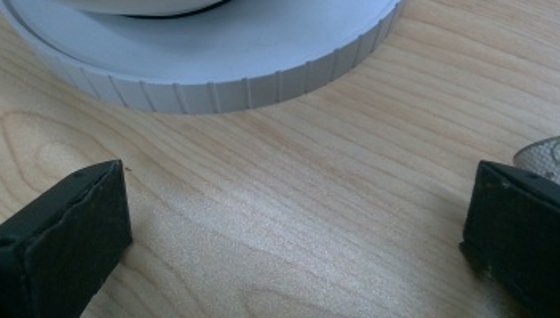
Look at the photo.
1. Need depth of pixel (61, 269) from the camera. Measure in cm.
6.0
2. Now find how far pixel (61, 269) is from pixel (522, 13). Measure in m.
0.172
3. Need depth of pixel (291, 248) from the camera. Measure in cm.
9.6
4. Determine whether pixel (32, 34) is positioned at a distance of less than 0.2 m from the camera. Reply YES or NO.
YES
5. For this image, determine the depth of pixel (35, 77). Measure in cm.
11.7
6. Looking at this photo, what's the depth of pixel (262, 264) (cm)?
9.3
